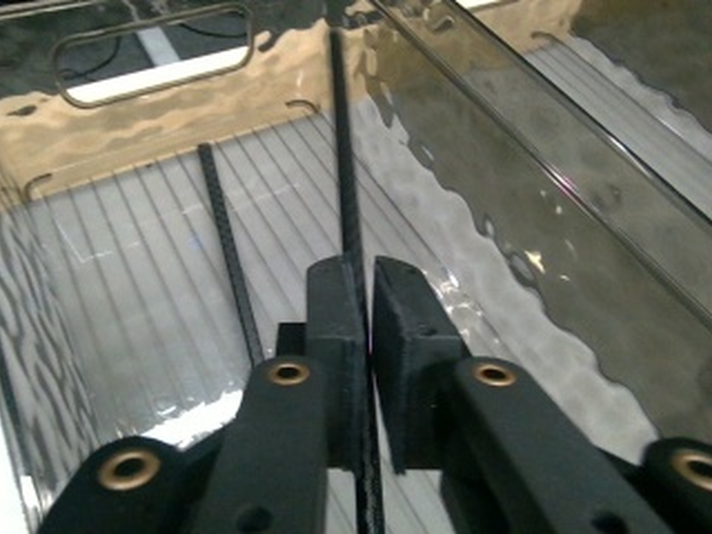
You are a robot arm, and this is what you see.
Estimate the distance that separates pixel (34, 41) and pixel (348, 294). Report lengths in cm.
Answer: I'd say 16.4 cm.
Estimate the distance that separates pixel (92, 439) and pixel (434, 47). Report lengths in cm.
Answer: I'd say 19.8 cm.
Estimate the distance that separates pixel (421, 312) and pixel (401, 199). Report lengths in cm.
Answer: I'd say 14.4 cm.
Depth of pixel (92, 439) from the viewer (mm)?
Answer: Somewhere near 143 mm.
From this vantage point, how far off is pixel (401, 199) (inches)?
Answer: It's about 8.8 in away.
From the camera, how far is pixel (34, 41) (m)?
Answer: Its depth is about 0.167 m.
